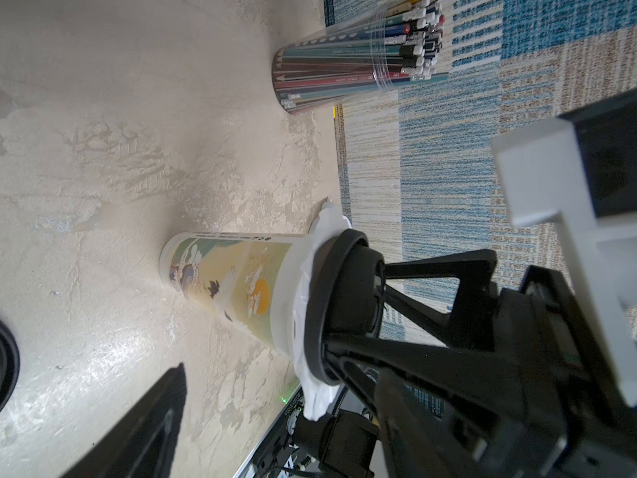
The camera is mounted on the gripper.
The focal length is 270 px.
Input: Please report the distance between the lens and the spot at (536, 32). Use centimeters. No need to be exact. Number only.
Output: 40
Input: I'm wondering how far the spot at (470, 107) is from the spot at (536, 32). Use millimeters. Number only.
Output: 103
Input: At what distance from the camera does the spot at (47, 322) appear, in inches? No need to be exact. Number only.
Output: 7
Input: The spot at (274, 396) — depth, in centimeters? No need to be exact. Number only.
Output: 41
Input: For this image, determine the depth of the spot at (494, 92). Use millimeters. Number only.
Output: 442
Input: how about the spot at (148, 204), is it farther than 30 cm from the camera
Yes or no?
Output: no
